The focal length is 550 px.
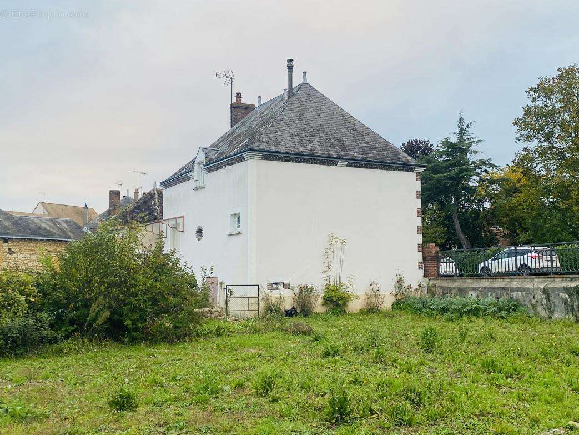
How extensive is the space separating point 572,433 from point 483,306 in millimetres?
11824

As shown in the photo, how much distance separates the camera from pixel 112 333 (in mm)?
14020

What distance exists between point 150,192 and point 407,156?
733 inches

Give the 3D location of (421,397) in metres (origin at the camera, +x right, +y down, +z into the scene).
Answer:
(1.81, 2.47, 7.49)

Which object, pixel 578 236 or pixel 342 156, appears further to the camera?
pixel 578 236

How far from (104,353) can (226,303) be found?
8.40m

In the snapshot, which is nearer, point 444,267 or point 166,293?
point 166,293

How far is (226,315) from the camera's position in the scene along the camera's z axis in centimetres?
1941

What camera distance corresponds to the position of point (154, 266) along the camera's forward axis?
47.5 feet

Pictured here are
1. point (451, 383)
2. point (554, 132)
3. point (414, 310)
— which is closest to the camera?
point (451, 383)

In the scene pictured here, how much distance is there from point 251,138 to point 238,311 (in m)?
7.20

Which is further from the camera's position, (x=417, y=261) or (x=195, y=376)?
(x=417, y=261)

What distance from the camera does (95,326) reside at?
1317cm

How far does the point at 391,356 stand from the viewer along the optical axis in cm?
1057

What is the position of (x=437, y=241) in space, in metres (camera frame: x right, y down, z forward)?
(10.62, 1.75, 39.27)

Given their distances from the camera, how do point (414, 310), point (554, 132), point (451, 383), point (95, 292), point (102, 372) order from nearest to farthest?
1. point (451, 383)
2. point (102, 372)
3. point (95, 292)
4. point (414, 310)
5. point (554, 132)

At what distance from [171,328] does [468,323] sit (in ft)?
28.1

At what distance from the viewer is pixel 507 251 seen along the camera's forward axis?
65.0 ft

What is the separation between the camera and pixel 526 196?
35070 mm

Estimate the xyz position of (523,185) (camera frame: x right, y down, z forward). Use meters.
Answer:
(16.09, -2.21, 37.51)

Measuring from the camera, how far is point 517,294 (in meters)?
17.7

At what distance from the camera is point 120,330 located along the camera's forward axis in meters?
14.1

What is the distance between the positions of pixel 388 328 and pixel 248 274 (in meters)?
6.62
